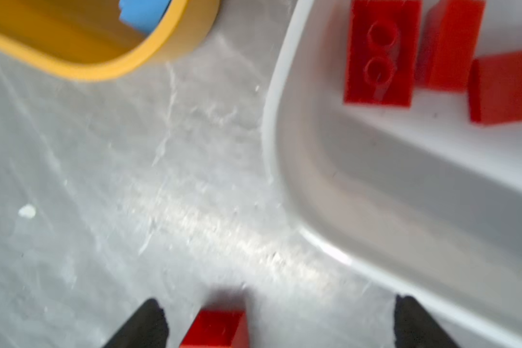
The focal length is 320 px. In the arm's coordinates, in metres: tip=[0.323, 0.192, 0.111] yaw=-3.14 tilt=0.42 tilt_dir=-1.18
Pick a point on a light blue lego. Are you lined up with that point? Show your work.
Light blue lego: pixel (144, 4)
Going straight down, the gripper lands at: (298, 210)
Error right in the image: about -0.074 m
Error up in the image: about 0.104 m
Image right, in the arm's axes = (cos(yaw), sin(yaw)) = (cos(-3.14), sin(-3.14)) = (-1.000, -0.002)
Image up, in the arm's axes = (-sin(yaw), cos(yaw)) = (0.002, -1.000)
Move = error right * image right + error up * image up = -0.074 * (-1.000, -0.002) + 0.104 * (0.002, -1.000) = (0.074, -0.104) m
Goal = tip + move = (0.323, 0.192) + (0.074, -0.104) = (0.397, 0.088) m
Distance to move = sqrt(0.074^2 + (-0.104)^2) = 0.128 m
Lined up (within 0.02 m)? 0.128 >= 0.02, so no
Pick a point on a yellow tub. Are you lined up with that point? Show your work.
Yellow tub: pixel (38, 8)
Going straight down, the gripper lands at: (298, 210)
Error right in the image: about -0.161 m
Error up in the image: about 0.113 m
Image right, in the arm's axes = (cos(yaw), sin(yaw)) = (cos(-3.14), sin(-3.14)) = (-1.000, -0.002)
Image up, in the arm's axes = (-sin(yaw), cos(yaw)) = (0.002, -1.000)
Move = error right * image right + error up * image up = -0.161 * (-1.000, -0.002) + 0.113 * (0.002, -1.000) = (0.161, -0.113) m
Goal = tip + move = (0.323, 0.192) + (0.161, -0.113) = (0.484, 0.079) m
Distance to move = sqrt(0.161^2 + (-0.113)^2) = 0.197 m
Lined up (within 0.02 m)? 0.197 >= 0.02, so no
